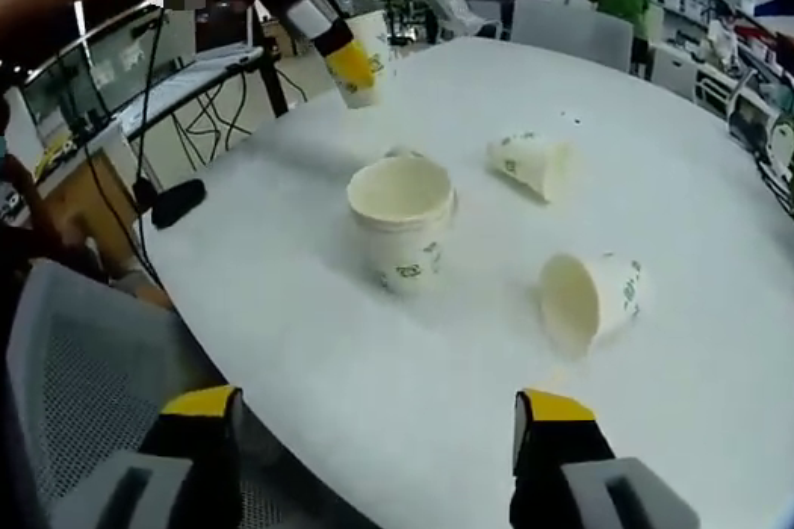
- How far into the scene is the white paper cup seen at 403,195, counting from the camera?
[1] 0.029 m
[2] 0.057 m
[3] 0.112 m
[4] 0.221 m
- 4
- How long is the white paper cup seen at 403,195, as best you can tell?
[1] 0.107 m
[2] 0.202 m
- 1
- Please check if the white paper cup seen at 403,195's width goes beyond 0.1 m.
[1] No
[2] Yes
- 1
